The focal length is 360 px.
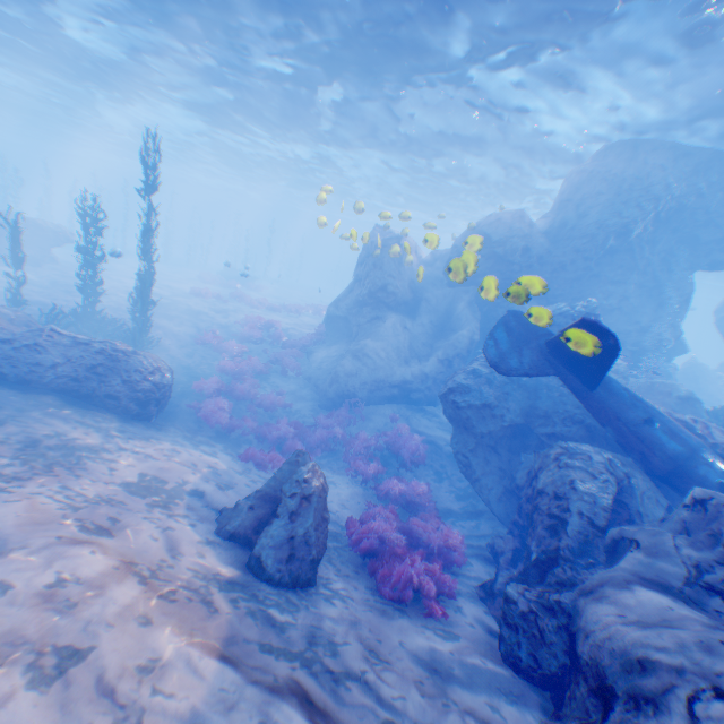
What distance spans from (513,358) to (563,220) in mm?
11011

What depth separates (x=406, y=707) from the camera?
12.6ft

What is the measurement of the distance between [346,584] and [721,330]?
33.8 m

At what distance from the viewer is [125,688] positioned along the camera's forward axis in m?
2.99

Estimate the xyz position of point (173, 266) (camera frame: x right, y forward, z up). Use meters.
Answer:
(-22.44, 43.12, 11.39)

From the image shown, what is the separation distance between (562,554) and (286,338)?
1733cm

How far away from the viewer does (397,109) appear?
18.8 meters

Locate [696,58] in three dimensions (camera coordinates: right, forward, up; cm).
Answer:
(1020, 1105, 927)

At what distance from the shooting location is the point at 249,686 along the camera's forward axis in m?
3.41

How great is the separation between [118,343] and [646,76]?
763 inches

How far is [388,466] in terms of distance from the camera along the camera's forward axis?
13.1 m

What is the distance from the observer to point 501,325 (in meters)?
10.1

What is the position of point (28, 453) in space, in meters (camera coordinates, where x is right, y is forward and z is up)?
(-6.03, 6.55, -1.65)

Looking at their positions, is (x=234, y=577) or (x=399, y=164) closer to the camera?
(x=234, y=577)

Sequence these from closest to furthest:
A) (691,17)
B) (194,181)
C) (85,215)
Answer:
(691,17)
(85,215)
(194,181)

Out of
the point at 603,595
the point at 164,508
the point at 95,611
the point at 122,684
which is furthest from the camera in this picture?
the point at 164,508

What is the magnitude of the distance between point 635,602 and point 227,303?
86.8 feet

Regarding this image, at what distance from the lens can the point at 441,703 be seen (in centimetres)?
411

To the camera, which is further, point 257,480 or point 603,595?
point 257,480

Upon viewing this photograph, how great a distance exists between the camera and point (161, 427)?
432 inches

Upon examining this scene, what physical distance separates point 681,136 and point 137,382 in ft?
75.9

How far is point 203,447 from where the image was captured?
1089 centimetres
